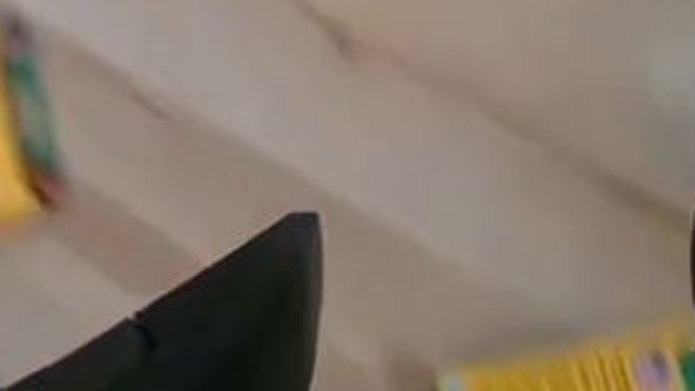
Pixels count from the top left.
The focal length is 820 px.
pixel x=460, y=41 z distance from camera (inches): 8.4
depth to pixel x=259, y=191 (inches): 10.2
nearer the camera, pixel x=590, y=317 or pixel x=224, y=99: pixel x=590, y=317
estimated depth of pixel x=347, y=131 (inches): 9.4
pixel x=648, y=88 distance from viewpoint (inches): 7.4
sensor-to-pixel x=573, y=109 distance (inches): 7.9
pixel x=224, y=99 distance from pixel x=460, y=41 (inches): 3.3
